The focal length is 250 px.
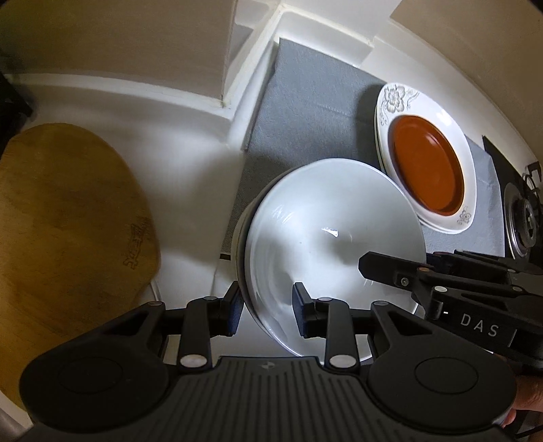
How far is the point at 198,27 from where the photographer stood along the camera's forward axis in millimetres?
130

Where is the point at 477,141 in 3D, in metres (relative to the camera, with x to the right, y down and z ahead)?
(0.451, -0.186, 0.389)

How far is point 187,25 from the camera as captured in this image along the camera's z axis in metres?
0.130

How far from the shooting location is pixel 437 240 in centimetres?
30.2

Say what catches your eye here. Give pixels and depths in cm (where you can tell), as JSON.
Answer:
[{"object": "grey mat", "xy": [305, 112], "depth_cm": 28.7}, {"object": "white bowl", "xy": [326, 238], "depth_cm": 17.1}, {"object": "gas burner", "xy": [523, 218]}, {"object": "brown plate", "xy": [428, 167], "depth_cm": 30.9}, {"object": "wooden cutting board", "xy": [68, 221], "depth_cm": 19.5}]

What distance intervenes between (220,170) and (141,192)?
8.4 centimetres

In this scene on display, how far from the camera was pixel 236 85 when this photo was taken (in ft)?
0.737

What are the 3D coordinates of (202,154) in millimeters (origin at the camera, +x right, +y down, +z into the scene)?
(-70, -76, 256)

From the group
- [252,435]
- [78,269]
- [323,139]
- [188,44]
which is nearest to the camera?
[252,435]

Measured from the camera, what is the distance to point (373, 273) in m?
0.151

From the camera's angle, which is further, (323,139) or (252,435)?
(323,139)

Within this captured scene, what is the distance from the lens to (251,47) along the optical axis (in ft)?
0.775

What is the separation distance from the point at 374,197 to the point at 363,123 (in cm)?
19.9

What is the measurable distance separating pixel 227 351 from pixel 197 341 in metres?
0.167

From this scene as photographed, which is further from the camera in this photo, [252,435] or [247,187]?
[247,187]

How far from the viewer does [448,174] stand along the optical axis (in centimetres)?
31.7

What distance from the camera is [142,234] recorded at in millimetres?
216
